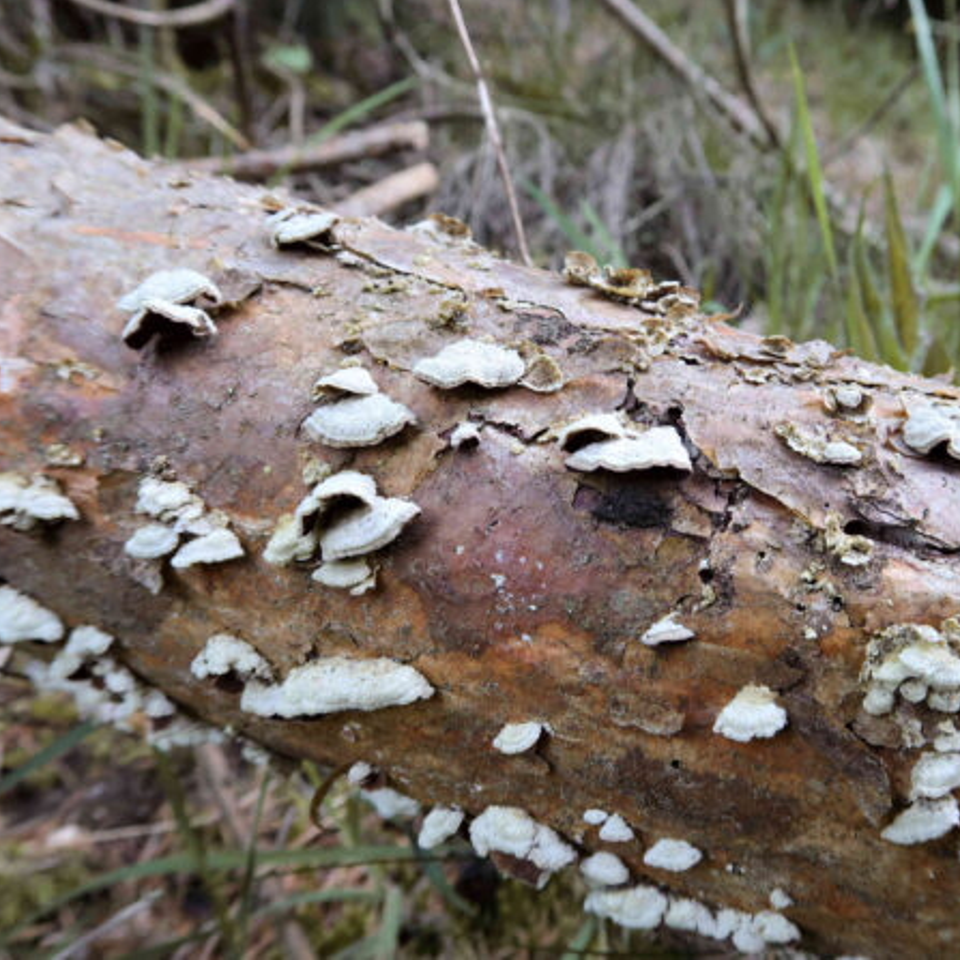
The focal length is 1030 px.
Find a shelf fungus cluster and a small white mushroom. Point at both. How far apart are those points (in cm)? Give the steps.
Shelf fungus cluster: at (340, 529), depth ≈ 17.7 cm
Small white mushroom: at (338, 688), depth ≈ 17.9 cm
Gap across the image ≈ 2.8 cm
Depth gap = 17.9 − 17.7 = 0.2 cm
Distance = √(gap across the image² + depth gap²) = √(2.8² + 0.2²) = 2.8 cm
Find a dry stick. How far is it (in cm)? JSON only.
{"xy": [488, 117], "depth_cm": 28.1}
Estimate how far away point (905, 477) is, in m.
0.179
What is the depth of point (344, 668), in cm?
18.2
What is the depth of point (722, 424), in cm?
18.3
